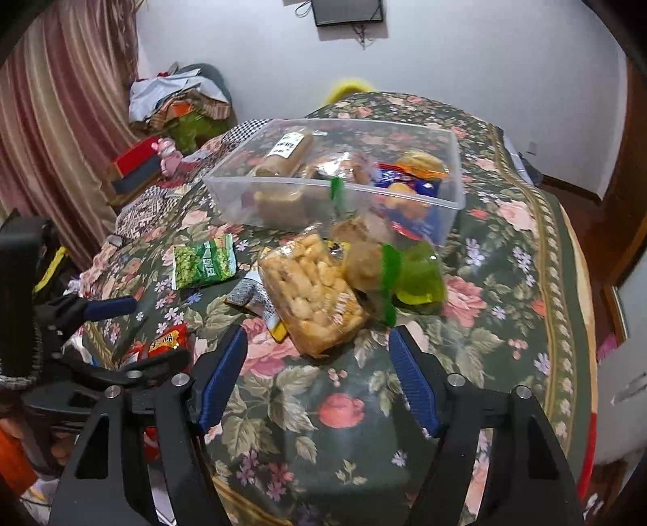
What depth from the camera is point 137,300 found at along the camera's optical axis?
0.229 meters

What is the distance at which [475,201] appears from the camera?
253 mm

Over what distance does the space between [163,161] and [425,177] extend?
3.795 feet

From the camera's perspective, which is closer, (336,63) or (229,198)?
(229,198)

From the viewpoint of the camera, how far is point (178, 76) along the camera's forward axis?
1.177 metres

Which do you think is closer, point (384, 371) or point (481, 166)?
point (384, 371)

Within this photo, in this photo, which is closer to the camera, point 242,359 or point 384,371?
point 242,359

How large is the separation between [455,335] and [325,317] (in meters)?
0.104

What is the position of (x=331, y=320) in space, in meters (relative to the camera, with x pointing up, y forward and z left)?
(-0.036, 0.155, -0.005)

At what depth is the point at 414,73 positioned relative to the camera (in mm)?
1112

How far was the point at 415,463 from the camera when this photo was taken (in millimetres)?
110

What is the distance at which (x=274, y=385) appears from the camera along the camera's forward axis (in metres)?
0.154

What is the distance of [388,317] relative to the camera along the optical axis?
17.6cm

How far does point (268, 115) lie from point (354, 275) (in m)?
1.792

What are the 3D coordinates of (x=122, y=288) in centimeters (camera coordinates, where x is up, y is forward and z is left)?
(-3.3, 26.0, 27.5)

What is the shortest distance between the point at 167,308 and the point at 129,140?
1.830 meters

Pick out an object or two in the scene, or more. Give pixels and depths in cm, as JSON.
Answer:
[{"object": "floral-covered table", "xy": [506, 283], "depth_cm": 19.2}, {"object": "fried-snack bag", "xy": [316, 291], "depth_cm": 15.9}, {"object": "green-striped bag", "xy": [389, 271], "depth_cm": 14.4}, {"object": "red box", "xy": [133, 162], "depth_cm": 85.0}]

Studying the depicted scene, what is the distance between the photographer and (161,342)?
15.8 centimetres
